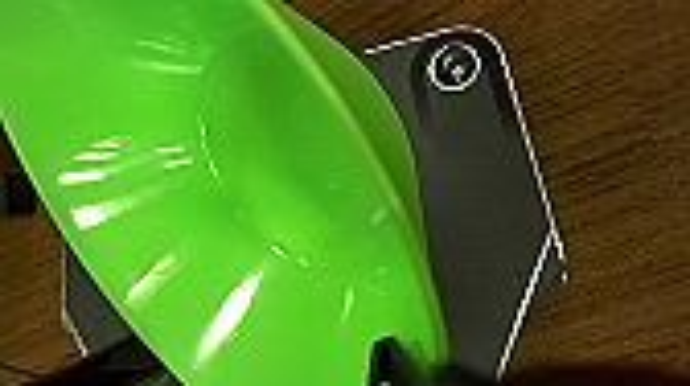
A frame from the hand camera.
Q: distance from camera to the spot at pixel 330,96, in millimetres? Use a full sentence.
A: In camera coordinates, the spot at pixel 330,96 has a depth of 94 millimetres.
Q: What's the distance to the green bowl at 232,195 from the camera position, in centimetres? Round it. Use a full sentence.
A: From the viewpoint of this photo, the green bowl at 232,195 is 20 centimetres away.
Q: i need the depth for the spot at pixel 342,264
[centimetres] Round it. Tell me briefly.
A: The spot at pixel 342,264 sits 18 centimetres from the camera.
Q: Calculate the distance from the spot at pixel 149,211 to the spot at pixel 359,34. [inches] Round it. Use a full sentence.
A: The distance separating the spot at pixel 149,211 and the spot at pixel 359,34 is roughly 16 inches.
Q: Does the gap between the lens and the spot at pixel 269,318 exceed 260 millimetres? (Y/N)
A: N.
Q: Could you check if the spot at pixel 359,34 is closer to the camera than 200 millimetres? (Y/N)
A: N.
